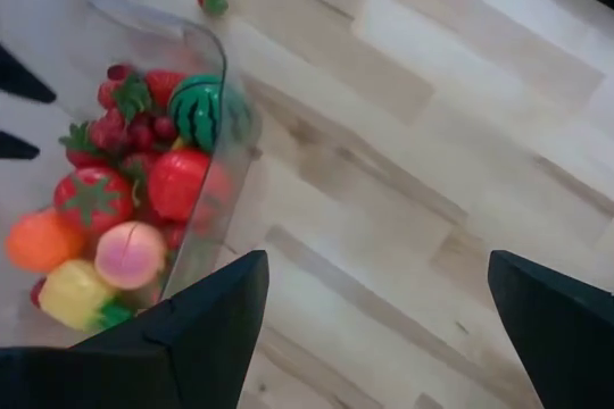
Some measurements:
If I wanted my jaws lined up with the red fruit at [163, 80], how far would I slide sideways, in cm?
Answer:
left by 17.2 cm
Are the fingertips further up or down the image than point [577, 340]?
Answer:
up
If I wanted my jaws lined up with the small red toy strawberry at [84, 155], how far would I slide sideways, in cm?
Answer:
left by 23.8 cm
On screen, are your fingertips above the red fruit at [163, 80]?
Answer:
no
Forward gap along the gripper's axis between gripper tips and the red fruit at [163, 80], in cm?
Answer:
23.1 cm
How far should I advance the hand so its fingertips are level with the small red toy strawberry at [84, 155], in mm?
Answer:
208 mm
